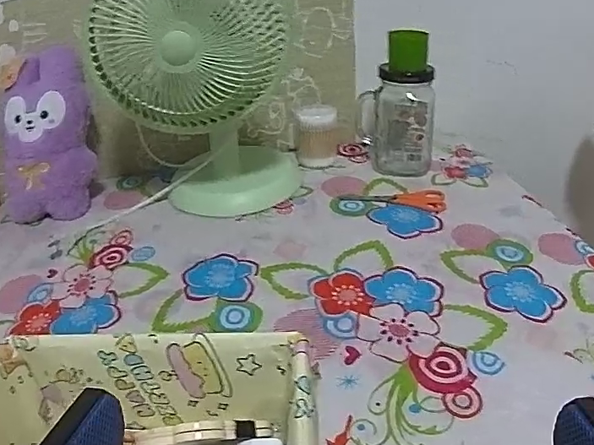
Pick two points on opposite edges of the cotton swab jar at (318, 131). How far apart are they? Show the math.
Real size ≈ 8.6 cm
Endpoints: (318, 105), (318, 167)
Apparent size = 167 − 105 = 62 px
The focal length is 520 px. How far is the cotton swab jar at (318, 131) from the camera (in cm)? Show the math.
Distance from the camera = focal length × real size / apparent size = 520 × 8.6 / 62 = 72.1 cm
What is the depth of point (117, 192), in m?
0.665
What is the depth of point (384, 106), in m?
0.645
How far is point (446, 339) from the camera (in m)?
0.418
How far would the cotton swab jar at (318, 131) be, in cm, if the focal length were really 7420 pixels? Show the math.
Distance from the camera = focal length × real size / apparent size = 7420 × 8.6 / 62 = 1029.2 cm
